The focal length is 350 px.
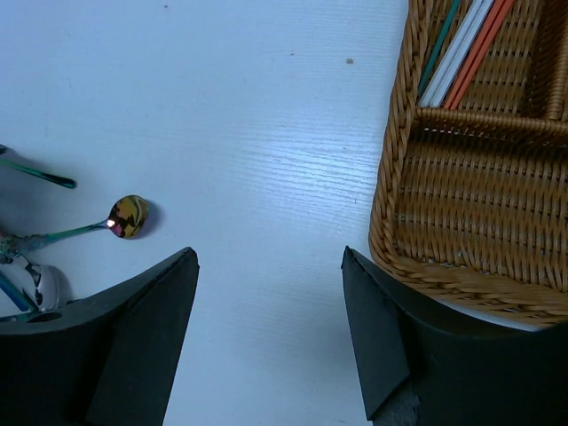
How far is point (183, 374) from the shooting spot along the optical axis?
34.5 centimetres

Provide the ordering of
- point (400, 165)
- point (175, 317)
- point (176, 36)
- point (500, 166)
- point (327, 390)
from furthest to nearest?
point (176, 36) → point (327, 390) → point (500, 166) → point (400, 165) → point (175, 317)

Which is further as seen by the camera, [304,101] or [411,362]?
[304,101]

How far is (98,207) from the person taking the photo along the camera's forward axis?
0.375m

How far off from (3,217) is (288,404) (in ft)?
1.273

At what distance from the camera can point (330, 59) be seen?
0.323 m

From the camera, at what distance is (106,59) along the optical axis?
0.380 meters

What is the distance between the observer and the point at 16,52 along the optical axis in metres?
0.409

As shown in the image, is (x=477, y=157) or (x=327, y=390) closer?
(x=477, y=157)

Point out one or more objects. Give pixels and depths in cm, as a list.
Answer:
- brown wicker tray [396, 177]: 25.2 cm
- small gold-bowled spoon [127, 216]: 33.4 cm

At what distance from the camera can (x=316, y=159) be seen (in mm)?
322

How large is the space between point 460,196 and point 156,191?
0.947 ft

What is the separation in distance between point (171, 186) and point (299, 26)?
20.1 centimetres

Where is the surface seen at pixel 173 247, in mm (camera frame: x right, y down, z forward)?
(-112, 29, 353)

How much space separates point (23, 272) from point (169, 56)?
0.970 ft

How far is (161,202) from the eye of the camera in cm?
35.8

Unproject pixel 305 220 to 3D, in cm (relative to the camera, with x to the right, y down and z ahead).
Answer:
(2.0, 0.2, 32.3)

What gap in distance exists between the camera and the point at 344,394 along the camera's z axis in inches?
12.13
